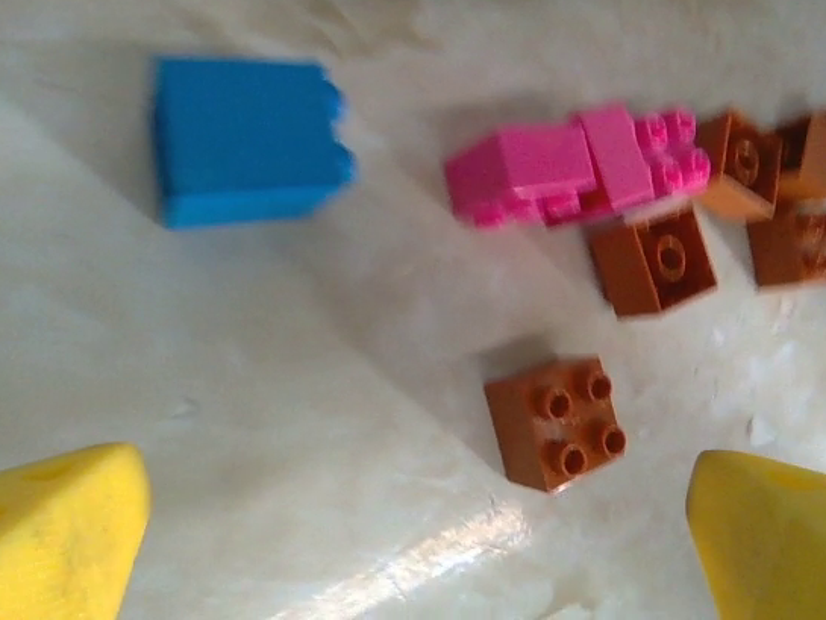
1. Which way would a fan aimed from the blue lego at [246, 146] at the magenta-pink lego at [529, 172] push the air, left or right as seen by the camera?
right
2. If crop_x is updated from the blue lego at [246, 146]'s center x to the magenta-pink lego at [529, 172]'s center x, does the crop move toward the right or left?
right
